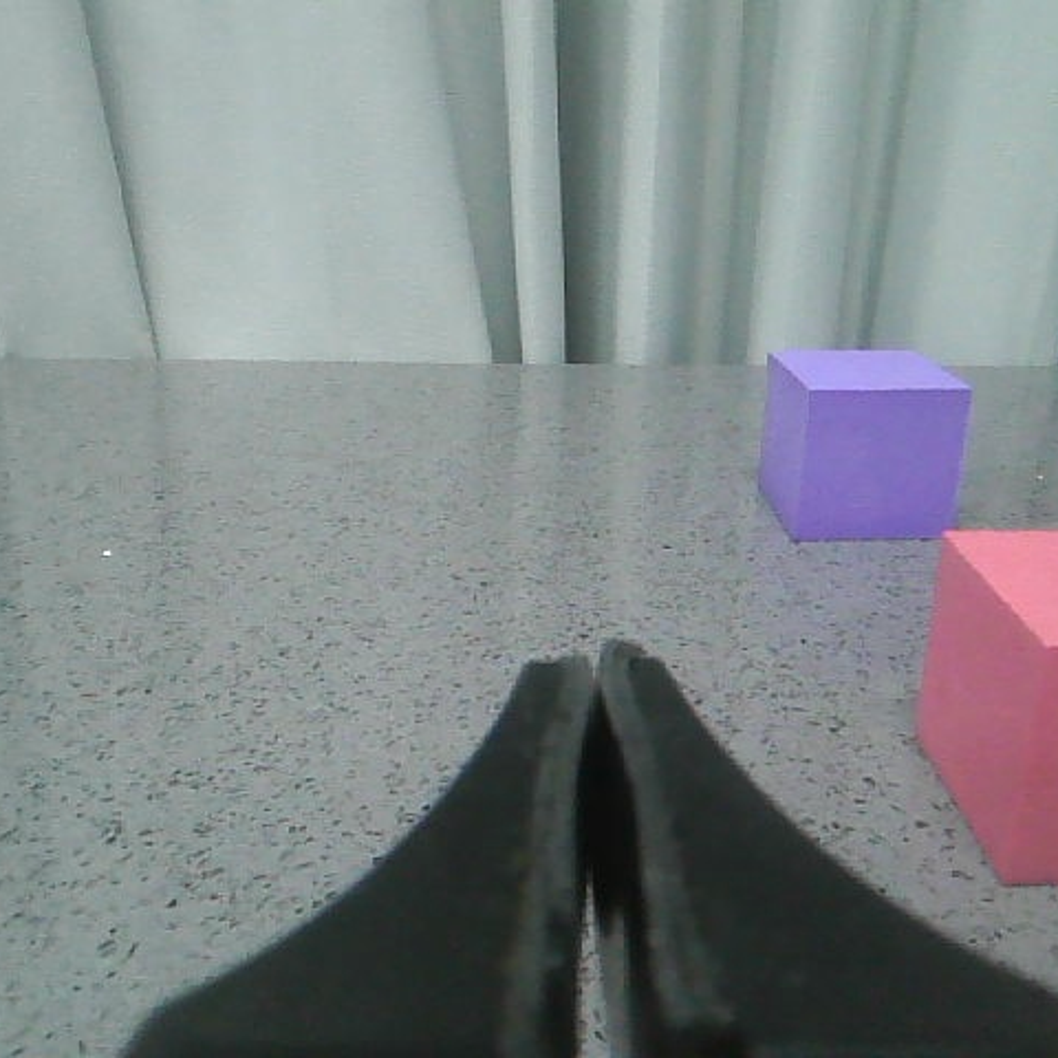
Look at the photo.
gripper opening for the purple cube near (865, 424):
0.080 metres
